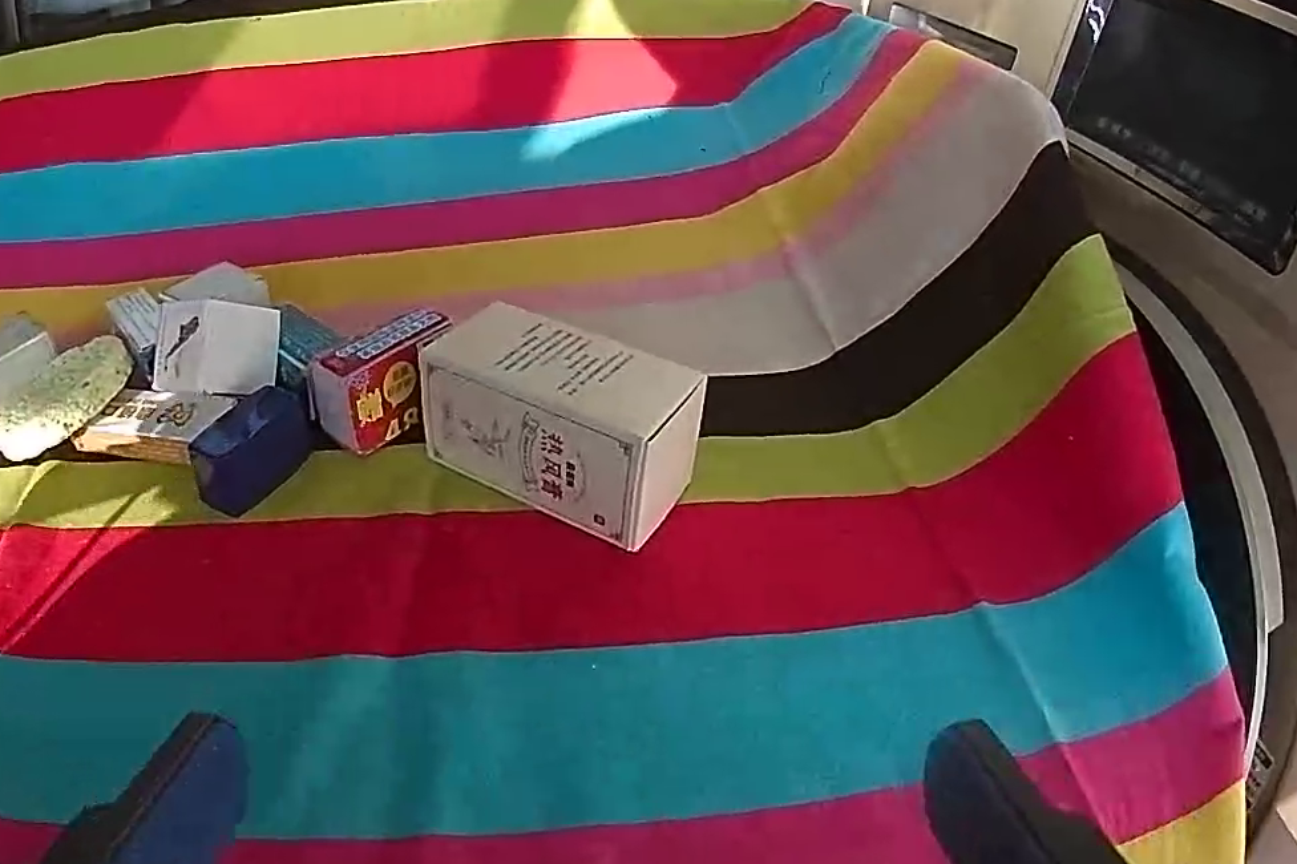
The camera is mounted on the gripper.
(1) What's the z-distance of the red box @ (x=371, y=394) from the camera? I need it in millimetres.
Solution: Estimated at 312 millimetres.
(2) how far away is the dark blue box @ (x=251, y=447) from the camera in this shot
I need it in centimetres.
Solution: The dark blue box @ (x=251, y=447) sits about 29 centimetres away.
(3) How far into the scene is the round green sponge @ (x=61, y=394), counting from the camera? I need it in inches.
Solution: Its depth is about 12 inches.
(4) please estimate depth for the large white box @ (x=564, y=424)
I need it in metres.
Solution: Depth: 0.28 metres.
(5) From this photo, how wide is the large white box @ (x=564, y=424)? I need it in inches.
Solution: Roughly 3 inches.
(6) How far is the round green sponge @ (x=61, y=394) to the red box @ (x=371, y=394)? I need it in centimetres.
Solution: I get 14 centimetres.
